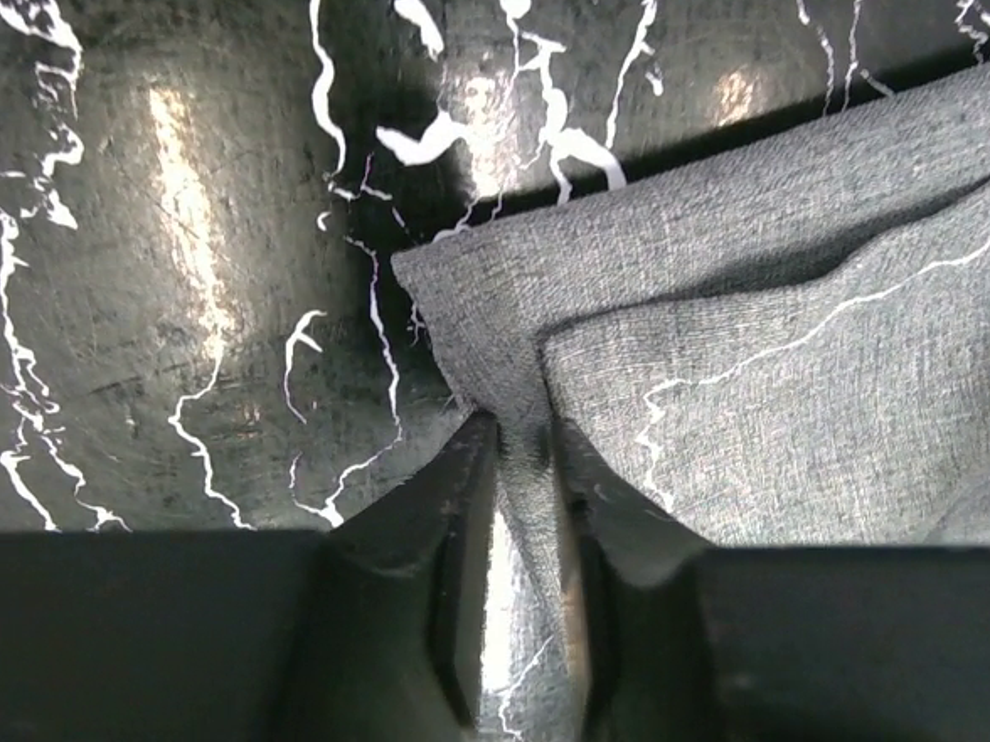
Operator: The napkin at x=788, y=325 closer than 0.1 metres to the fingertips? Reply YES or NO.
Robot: YES
